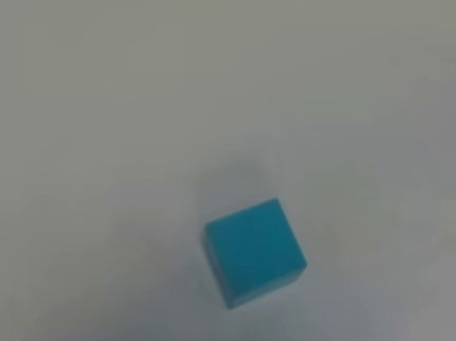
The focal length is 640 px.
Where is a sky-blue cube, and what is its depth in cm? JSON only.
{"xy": [254, 252], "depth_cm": 31.5}
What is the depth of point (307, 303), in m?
0.35
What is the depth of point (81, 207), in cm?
35.0
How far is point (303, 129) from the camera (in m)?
0.39
